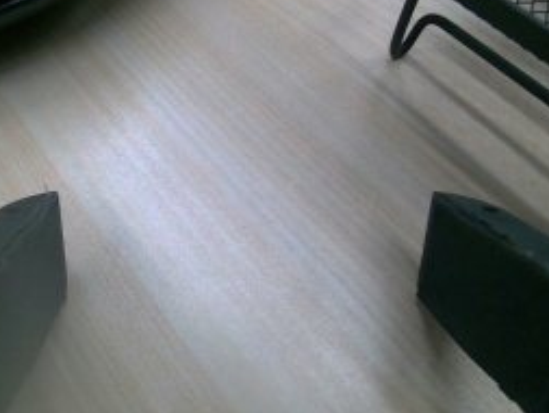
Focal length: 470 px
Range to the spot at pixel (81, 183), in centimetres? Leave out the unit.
11.0
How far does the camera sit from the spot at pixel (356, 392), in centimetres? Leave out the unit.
9.8
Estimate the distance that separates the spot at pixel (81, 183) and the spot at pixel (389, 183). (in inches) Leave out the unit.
3.0
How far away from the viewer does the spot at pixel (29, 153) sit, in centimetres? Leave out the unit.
11.2
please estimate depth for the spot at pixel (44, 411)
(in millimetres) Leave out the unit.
87
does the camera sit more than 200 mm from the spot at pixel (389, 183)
No
